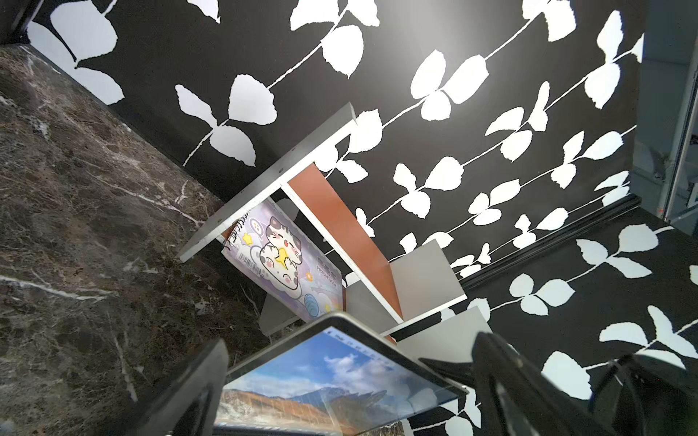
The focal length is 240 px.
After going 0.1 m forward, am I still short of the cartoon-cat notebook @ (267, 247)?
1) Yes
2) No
1
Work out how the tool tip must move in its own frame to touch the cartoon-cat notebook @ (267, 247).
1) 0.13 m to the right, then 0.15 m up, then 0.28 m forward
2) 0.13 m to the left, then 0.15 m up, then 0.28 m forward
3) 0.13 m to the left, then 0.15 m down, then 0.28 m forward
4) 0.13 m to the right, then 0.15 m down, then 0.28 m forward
3
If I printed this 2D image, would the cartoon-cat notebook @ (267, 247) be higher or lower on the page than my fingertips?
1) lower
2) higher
2
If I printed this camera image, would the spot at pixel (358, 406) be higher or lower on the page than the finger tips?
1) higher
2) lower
2
